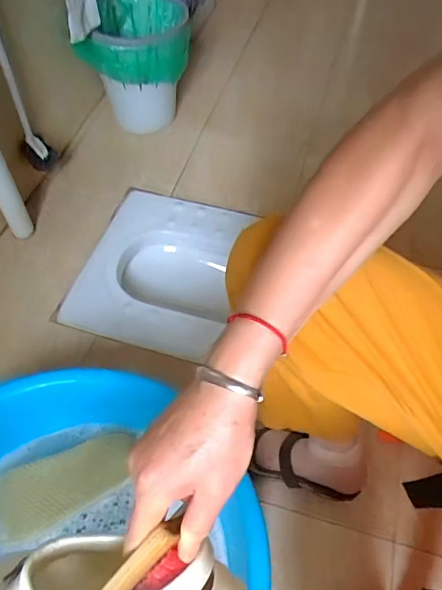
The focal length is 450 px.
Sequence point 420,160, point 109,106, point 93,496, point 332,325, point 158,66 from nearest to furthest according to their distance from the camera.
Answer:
point 420,160 → point 332,325 → point 93,496 → point 158,66 → point 109,106

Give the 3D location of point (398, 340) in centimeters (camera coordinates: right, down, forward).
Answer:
(17.0, 4.4, 42.6)

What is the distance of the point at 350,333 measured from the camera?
16.85 inches

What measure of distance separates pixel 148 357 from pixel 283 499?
0.347 metres

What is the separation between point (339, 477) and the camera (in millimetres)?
667

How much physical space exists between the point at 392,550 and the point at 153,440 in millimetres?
591

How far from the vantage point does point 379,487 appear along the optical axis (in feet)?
2.373

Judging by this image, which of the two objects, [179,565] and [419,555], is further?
[419,555]

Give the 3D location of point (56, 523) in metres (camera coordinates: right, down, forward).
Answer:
(-0.234, 0.325, 0.628)

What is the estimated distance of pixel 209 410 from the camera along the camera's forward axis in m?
0.277

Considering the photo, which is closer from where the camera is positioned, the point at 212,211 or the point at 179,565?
the point at 179,565

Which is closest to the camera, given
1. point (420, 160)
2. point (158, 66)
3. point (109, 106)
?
point (420, 160)

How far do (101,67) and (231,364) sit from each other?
97.2 cm

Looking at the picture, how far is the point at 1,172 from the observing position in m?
0.881

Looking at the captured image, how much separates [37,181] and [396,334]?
34.72 inches

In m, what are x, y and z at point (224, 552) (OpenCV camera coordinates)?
(0.004, 0.302, 0.513)

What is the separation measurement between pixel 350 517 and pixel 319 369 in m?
0.387

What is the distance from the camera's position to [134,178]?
1202mm

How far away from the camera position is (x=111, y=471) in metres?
0.662

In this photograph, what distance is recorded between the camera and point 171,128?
1.245 meters

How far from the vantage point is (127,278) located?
1110 millimetres

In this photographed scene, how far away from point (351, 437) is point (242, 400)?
406 millimetres

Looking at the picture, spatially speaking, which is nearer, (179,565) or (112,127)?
(179,565)
